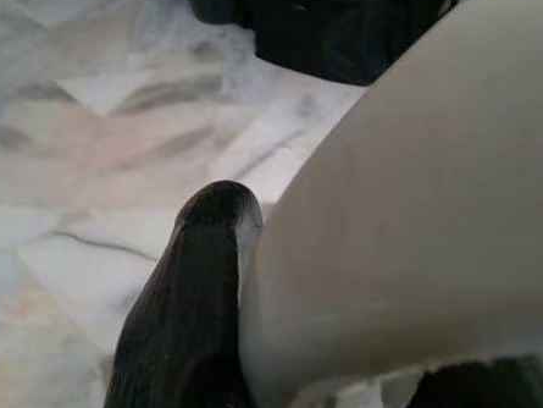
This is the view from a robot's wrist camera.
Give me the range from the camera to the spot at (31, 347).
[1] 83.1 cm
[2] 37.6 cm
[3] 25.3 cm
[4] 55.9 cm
1
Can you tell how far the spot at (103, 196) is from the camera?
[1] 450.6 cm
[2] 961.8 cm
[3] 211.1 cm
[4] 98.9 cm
4
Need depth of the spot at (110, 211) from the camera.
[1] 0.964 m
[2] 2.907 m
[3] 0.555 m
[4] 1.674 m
1
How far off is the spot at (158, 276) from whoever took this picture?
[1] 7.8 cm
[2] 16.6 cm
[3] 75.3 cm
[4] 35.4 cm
1
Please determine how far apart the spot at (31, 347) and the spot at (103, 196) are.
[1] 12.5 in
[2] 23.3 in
1
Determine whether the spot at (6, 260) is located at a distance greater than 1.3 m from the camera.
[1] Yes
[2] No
2
